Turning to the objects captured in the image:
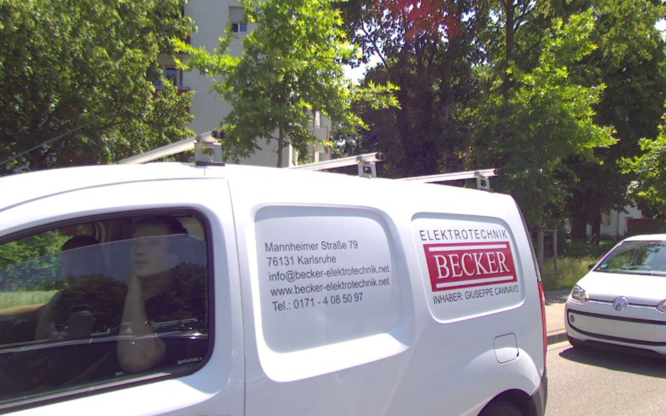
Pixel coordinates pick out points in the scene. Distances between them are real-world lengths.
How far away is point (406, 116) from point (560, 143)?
16.6 ft

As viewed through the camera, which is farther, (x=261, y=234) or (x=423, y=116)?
(x=423, y=116)

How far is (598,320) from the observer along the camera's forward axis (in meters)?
6.31

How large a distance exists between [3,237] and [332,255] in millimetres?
1169

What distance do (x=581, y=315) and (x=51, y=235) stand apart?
6378 millimetres

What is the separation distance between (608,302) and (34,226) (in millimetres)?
6392

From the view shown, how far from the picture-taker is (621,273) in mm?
6721

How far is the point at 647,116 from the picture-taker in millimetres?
23643

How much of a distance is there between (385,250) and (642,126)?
83.9ft

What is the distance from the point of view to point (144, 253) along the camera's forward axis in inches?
80.0

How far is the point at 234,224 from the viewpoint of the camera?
2.02 meters

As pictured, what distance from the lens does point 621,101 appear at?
78.7 feet

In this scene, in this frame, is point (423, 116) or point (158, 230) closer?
point (158, 230)

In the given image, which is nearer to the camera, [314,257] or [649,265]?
[314,257]

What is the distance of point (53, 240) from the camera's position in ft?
5.51

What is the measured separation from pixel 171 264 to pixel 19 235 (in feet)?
1.81

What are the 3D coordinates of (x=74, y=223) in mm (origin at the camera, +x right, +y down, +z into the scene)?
(-798, 47, 1681)

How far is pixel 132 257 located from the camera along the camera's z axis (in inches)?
67.0

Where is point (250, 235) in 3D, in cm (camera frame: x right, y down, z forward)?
(-31, 10, 203)

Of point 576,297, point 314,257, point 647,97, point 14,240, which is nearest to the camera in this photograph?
point 14,240

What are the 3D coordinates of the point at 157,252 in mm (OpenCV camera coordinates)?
(-566, 140, 1755)

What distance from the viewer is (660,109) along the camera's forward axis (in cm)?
2347

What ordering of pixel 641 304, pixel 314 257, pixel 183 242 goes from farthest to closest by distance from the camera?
pixel 641 304 > pixel 314 257 > pixel 183 242
